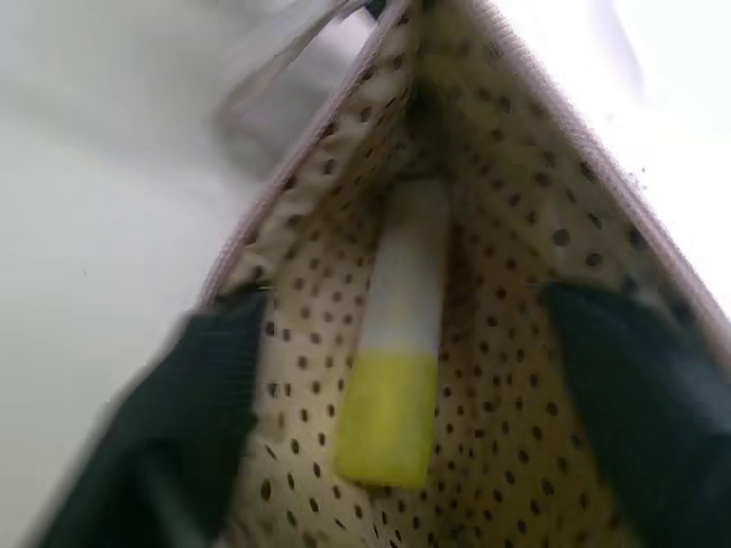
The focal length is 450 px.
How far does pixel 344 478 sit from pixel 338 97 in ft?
0.304

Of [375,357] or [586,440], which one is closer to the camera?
[586,440]

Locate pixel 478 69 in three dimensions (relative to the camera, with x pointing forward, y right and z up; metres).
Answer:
(0.087, 0.023, 0.040)

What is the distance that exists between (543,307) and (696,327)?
0.035 metres

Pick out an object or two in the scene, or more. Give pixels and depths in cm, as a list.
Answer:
- highlighter [393, 376]: 11.8 cm

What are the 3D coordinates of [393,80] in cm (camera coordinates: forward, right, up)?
(9.5, 0.7, 4.1)

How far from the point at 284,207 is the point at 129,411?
0.045 m

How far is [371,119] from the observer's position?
0.097 meters

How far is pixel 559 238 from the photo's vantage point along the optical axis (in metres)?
0.092

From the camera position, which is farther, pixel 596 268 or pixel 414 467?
pixel 414 467

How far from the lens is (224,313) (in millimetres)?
79

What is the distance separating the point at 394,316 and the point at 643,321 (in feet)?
0.199

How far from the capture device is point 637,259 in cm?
7.8

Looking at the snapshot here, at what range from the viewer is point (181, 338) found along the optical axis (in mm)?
73

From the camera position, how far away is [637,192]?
72mm

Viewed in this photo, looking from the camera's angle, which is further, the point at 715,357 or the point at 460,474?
the point at 460,474

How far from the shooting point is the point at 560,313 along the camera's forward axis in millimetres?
90

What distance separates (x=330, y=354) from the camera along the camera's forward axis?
0.122 metres
